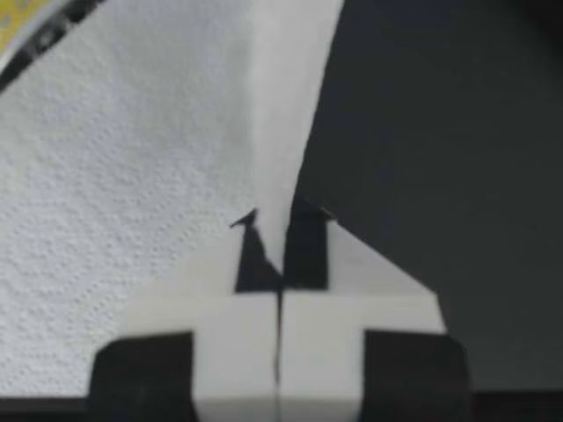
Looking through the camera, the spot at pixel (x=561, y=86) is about 23.5 cm away.
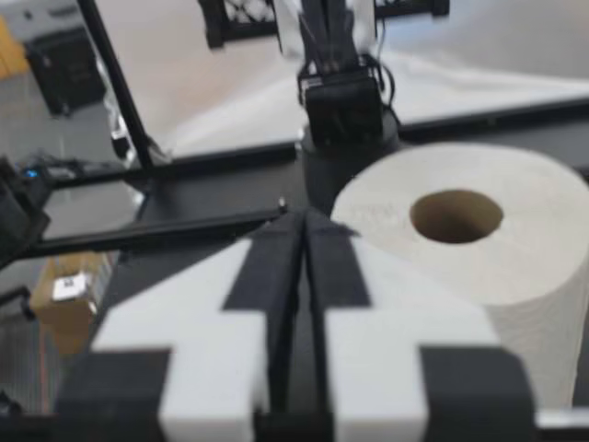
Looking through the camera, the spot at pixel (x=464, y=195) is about 31.5 cm away.
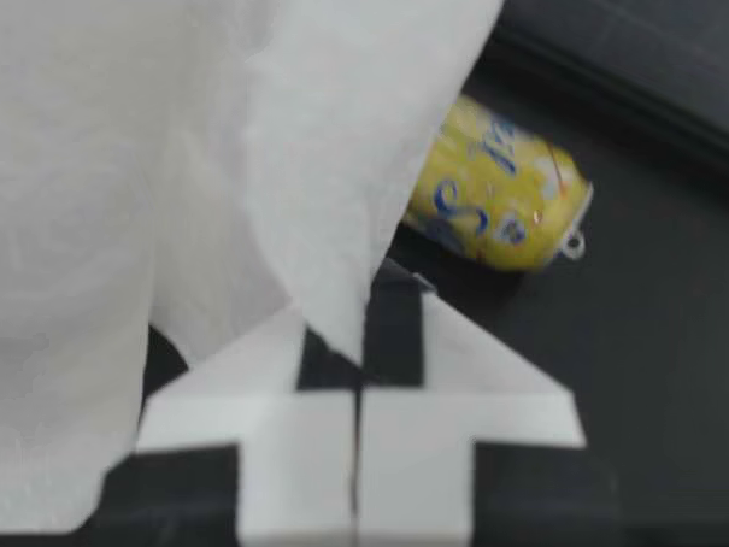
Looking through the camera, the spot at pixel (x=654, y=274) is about 42.1 cm away.
